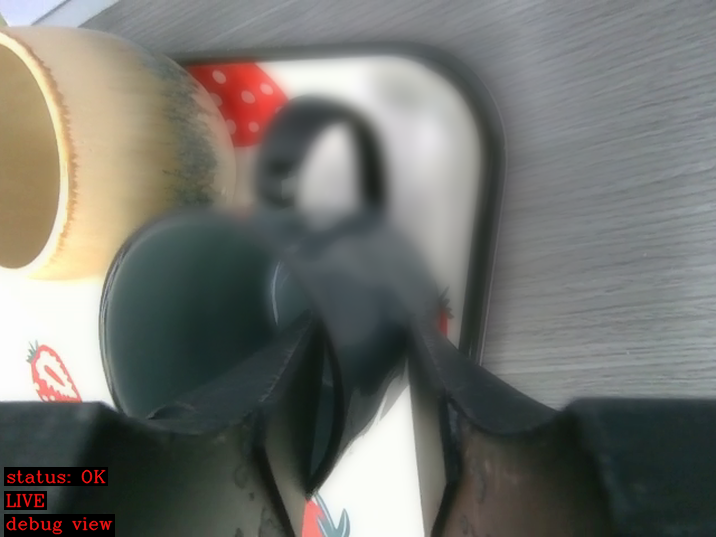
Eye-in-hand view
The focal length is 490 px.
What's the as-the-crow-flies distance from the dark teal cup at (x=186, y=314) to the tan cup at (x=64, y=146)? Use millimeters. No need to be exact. Best guess: 67 mm.
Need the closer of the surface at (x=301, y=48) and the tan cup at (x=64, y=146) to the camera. Should be the tan cup at (x=64, y=146).
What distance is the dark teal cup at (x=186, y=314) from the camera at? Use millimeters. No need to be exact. Maybe 176 mm.
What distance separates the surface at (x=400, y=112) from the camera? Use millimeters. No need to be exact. The camera is 187 mm from the surface at (x=400, y=112).
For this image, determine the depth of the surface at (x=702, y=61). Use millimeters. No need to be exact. Depth: 144 mm.
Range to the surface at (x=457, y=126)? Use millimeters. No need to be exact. I'd say 174 mm.
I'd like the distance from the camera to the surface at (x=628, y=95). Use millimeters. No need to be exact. Roughly 155 mm from the viewpoint.
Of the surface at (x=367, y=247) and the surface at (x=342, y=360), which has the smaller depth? It looks like the surface at (x=342, y=360) is nearer.
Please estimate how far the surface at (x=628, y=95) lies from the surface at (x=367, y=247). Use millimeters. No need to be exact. That's roughly 100 mm.
